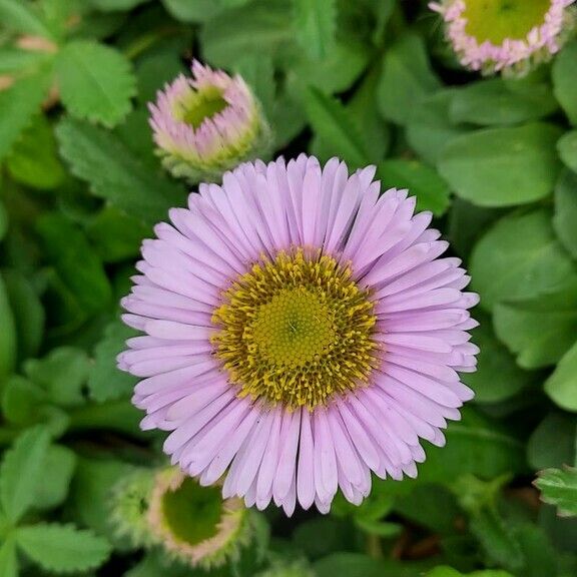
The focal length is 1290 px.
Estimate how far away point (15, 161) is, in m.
0.183
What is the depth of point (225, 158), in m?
0.148
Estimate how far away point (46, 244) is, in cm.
18.6
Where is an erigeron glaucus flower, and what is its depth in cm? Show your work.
Position in the image: (300, 333)
Opposite edges: (188, 197), (414, 474)
Apparent size = √((414 - 188)² + (474 - 197)²) = 357 px
Actual size ≈ 3.8 cm
Distance from the camera = focal length × actual size / apparent size = 1290 × 3.8 / 357 = 13.7 cm
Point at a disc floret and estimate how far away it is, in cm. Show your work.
Position in the image: (297, 331)
Opposite edges: (214, 335), (373, 327)
Apparent size = √((373 - 214)² + (335 - 327)²) = 159 px
Actual size ≈ 1.8 cm
Distance from the camera = focal length × actual size / apparent size = 1290 × 1.8 / 159 = 14.6 cm
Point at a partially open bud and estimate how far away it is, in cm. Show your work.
Position in the image: (207, 124)
Opposite edges: (154, 132), (263, 116)
Apparent size = √((263 - 154)² + (132 - 116)²) = 110 px
Actual size ≈ 1.3 cm
Distance from the camera = focal length × actual size / apparent size = 1290 × 1.3 / 110 = 15.2 cm
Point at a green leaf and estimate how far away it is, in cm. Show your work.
Position in the image: (116, 172)
Opposite edges: (57, 128), (167, 209)
Apparent size = √((167 - 57)² + (209 - 128)²) = 137 px
Actual size ≈ 1.7 cm
Distance from the camera = focal length × actual size / apparent size = 1290 × 1.7 / 137 = 16.0 cm
